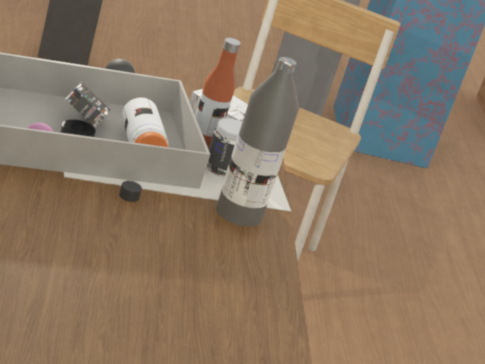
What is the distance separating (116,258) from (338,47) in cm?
196.7

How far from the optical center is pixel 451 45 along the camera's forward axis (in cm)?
462.2

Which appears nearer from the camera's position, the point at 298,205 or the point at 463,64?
the point at 298,205

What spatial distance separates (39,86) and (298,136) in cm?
145.9

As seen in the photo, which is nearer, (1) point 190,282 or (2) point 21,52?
(1) point 190,282

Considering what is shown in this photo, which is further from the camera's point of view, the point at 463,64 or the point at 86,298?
the point at 463,64

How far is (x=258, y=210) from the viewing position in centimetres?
214.1

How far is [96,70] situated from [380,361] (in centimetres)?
160.5

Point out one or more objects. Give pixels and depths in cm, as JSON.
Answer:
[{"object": "cylinder", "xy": [130, 191], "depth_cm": 210.4}, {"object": "bottle", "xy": [260, 148], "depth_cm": 207.2}]

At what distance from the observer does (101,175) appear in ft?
7.08

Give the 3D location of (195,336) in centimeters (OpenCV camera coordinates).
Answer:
(-7.1, 23.5, 182.2)

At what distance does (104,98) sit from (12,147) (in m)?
0.36

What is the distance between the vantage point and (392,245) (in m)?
4.25

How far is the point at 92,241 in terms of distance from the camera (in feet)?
6.47

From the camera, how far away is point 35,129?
213.0cm

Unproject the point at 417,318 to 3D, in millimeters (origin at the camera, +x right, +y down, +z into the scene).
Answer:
(565, 442, 3865)

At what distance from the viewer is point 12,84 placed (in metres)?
2.35

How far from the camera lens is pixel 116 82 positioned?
239.8cm
